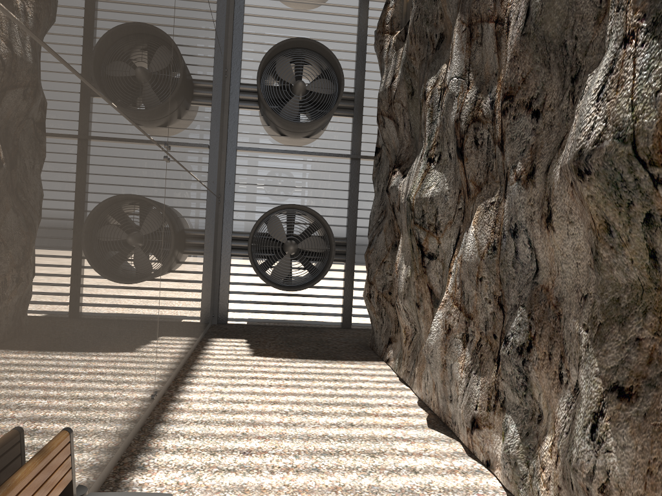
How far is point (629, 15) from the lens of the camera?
9.46ft

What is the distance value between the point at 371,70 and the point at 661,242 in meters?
10.1

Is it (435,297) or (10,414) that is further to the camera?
(435,297)

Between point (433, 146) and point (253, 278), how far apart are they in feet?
20.9

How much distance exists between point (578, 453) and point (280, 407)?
347cm

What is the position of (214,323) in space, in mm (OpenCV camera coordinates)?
(-2356, 1534, 11577)

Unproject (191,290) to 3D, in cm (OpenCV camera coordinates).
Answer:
(-192, 59, 792)

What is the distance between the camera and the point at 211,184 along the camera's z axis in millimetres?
9832

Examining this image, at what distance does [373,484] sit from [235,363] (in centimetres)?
414

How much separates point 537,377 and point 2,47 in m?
3.63

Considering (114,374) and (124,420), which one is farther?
(124,420)

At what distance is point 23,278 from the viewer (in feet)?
7.90

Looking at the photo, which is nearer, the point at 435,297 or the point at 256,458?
the point at 256,458

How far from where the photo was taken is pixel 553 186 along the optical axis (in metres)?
3.72

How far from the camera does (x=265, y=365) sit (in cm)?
800

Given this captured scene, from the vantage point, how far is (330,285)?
12060 mm

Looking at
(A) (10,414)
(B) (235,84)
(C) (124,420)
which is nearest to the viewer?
(A) (10,414)

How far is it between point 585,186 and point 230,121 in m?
9.53

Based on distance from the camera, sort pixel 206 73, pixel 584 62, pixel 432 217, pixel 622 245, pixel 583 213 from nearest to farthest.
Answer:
pixel 622 245, pixel 583 213, pixel 584 62, pixel 432 217, pixel 206 73

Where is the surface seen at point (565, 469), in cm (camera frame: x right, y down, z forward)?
(137, 129, 334)

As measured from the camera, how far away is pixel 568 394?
3561 mm

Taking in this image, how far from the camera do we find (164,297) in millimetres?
5809

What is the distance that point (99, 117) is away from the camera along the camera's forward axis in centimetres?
333
